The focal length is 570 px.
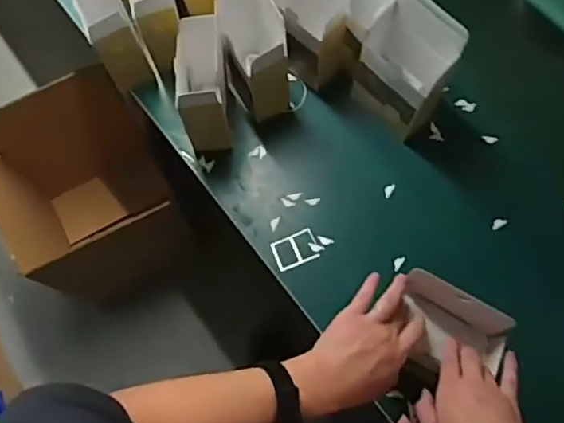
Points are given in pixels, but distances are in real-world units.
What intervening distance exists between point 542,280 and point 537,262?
1.06 inches

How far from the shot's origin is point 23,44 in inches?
78.25

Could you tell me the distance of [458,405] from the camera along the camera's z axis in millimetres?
583

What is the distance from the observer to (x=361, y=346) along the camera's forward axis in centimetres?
60.3

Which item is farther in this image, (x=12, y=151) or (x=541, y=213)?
(x=12, y=151)

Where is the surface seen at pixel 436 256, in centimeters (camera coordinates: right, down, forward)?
(23.3, 6.6, 87.8)

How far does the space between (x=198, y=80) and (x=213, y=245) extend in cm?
68.6

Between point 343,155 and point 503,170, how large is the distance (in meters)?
0.253

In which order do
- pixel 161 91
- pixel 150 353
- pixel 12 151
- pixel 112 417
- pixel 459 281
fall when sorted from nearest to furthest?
pixel 112 417 < pixel 459 281 < pixel 161 91 < pixel 12 151 < pixel 150 353

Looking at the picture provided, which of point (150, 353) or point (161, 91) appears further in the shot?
point (150, 353)

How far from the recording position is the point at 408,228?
89.2cm

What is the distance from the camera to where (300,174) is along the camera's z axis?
3.022 feet

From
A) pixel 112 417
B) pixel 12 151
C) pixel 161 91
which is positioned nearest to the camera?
pixel 112 417

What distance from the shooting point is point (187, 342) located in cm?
154.0

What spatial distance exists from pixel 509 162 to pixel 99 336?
107.5cm

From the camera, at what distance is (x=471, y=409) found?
57.1 centimetres

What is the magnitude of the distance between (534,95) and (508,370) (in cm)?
48.7

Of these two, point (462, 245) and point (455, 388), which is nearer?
point (455, 388)

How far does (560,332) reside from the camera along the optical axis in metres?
0.855

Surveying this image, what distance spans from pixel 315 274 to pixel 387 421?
0.724ft

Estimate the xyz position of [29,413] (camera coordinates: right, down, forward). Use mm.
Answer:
(-168, 133, 383)

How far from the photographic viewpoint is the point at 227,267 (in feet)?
5.028

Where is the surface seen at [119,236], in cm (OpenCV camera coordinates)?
(-41.9, 6.1, 146.0)
